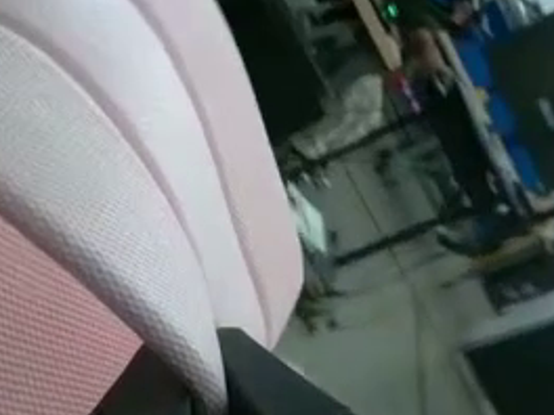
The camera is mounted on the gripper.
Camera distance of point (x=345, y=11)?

282.8 cm.

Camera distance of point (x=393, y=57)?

273.8 cm.

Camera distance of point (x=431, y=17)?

302.5 cm.

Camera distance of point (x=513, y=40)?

283.2 cm.

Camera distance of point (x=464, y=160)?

304.5 cm.

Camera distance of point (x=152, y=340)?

8.4 cm.

